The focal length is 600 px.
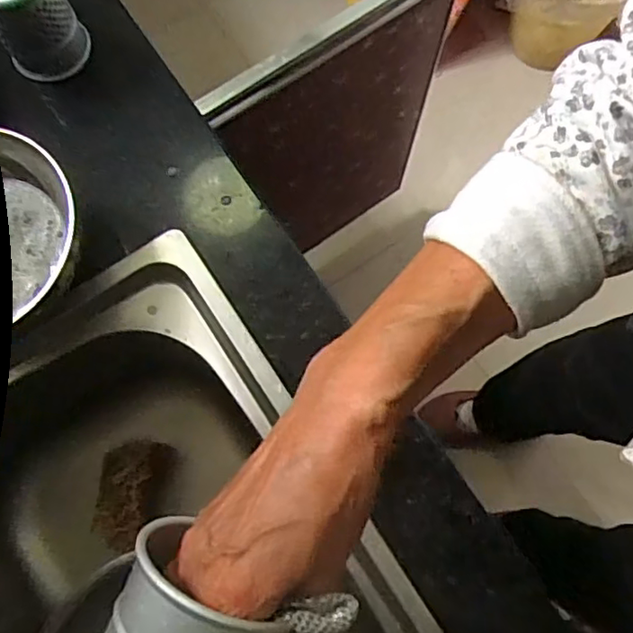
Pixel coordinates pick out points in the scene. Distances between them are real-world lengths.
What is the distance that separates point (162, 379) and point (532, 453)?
0.883 metres

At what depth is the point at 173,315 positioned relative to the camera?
50.7cm

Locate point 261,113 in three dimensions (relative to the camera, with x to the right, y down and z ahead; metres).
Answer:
(-0.064, -0.234, 0.678)

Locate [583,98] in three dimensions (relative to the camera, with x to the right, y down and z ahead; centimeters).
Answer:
(12.0, -9.8, 26.7)

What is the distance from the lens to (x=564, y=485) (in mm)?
1240

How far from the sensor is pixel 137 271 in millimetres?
506

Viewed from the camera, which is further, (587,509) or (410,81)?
(587,509)

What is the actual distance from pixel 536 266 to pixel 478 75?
1346mm

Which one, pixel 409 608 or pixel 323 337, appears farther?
pixel 323 337

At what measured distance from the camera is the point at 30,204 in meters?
0.489

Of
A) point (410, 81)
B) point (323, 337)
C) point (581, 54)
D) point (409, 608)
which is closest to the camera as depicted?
point (581, 54)

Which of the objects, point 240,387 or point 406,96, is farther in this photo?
point 406,96

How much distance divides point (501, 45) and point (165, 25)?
90.9cm

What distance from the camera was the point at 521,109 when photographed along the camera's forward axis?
148.9 cm

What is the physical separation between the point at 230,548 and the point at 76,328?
335 millimetres

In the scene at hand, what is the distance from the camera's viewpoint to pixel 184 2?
1574mm

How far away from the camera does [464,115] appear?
1431 mm

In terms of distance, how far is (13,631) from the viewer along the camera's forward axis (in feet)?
1.785

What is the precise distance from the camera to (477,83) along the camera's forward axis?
144.4cm

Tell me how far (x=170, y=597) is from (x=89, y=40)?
1.713 ft

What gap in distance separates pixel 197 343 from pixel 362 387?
29.0cm

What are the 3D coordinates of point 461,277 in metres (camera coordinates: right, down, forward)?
(0.062, -0.017, 0.254)

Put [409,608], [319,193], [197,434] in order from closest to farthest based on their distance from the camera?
1. [409,608]
2. [197,434]
3. [319,193]
